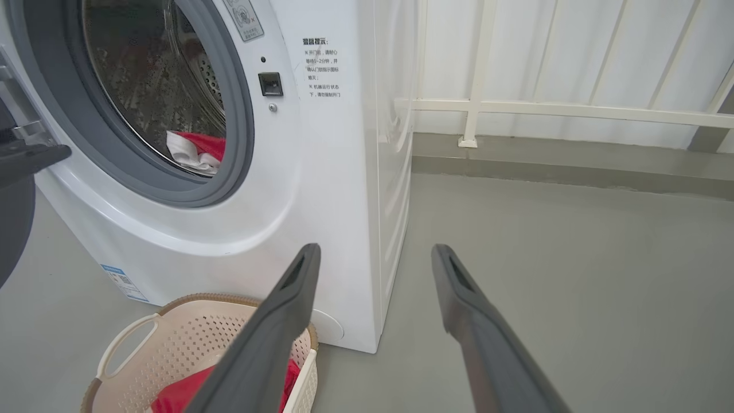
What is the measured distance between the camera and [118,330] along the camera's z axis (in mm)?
574

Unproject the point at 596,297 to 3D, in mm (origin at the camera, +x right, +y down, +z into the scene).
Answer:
(480, 189, 570)

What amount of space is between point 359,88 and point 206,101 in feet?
1.896

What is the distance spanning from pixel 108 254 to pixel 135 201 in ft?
0.596

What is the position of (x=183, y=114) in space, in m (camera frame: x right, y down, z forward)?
(-0.393, -0.202, 0.610)

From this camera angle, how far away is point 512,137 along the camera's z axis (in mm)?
1154

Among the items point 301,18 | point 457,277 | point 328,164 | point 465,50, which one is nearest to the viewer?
point 457,277

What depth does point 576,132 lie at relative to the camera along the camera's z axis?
109.2cm

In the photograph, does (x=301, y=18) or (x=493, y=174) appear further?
(x=493, y=174)

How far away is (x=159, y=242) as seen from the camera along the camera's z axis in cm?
45.3

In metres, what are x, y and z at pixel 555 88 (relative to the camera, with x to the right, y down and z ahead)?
(0.664, -0.412, 0.960)

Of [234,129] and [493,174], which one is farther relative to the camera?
[493,174]

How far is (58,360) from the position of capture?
1.723 ft

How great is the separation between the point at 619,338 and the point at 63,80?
3.167ft

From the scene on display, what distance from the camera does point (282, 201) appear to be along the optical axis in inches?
13.54

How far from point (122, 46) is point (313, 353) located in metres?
0.590

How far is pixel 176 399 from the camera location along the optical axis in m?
0.400

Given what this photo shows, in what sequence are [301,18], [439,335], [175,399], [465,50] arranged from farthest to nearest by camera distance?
[465,50] → [439,335] → [175,399] → [301,18]

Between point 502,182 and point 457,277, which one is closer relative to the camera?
point 457,277

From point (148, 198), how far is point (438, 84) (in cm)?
96.4

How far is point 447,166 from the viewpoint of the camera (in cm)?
104.3

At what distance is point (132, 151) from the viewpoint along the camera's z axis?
0.440 meters

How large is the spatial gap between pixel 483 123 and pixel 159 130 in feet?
3.617
